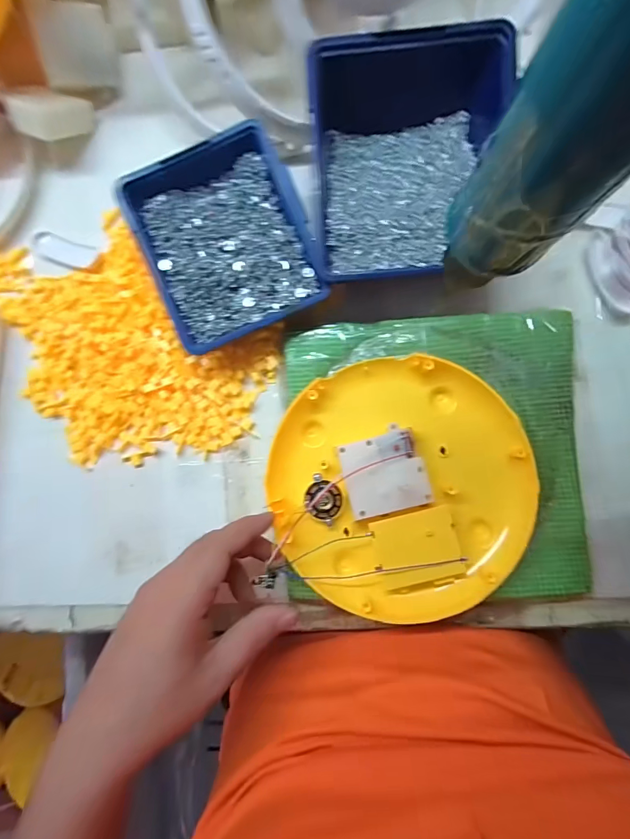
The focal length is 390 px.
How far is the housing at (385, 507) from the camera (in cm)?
28.5
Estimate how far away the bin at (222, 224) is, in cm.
30.6
